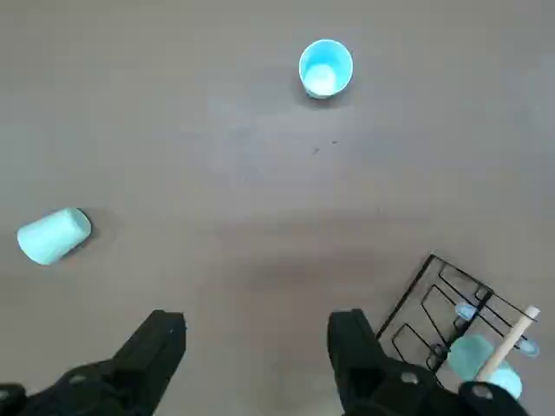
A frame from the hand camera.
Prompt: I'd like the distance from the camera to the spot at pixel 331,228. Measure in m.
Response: 0.585 m, roughly.

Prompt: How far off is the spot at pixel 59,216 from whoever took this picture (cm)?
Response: Looks like 54.0 cm.

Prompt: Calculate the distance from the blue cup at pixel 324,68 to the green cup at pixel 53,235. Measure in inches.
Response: About 20.1 in, straight-line.

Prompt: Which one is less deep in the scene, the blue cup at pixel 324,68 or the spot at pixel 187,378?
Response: The blue cup at pixel 324,68 is closer to the camera.

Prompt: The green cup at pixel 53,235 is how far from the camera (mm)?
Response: I'd say 534 mm.

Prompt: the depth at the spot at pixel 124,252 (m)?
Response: It's about 0.594 m away.

